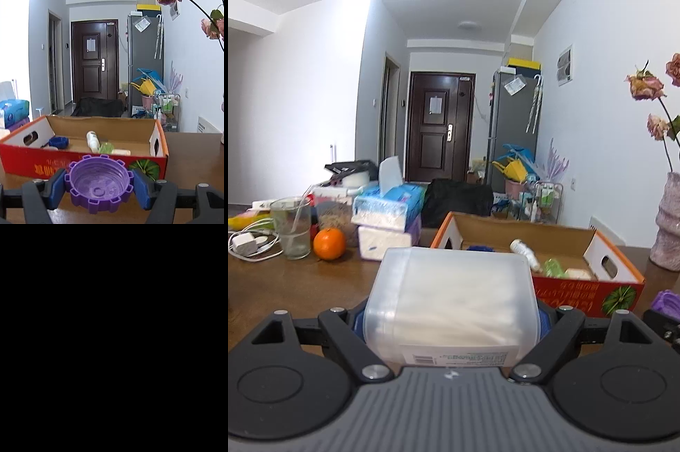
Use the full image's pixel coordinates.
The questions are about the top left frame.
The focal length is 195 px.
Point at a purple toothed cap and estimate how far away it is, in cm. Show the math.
Location: (99, 183)
Edge pixels: (65, 185), (131, 182)
Size in pixels = √((131 - 65)² + (185 - 182)²) = 66 px
True size ≈ 4.3 cm
Depth = focal length · true size / size in pixels = 195 · 4.3 / 66 = 12.7 cm
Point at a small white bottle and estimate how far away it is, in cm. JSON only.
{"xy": [91, 140], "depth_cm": 48.5}
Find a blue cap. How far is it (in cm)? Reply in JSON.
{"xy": [58, 141], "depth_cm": 51.4}
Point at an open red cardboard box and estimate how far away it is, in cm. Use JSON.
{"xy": [21, 161], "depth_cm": 35.2}
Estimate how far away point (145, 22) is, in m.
2.634
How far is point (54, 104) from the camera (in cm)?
386.5
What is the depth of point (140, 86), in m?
2.664
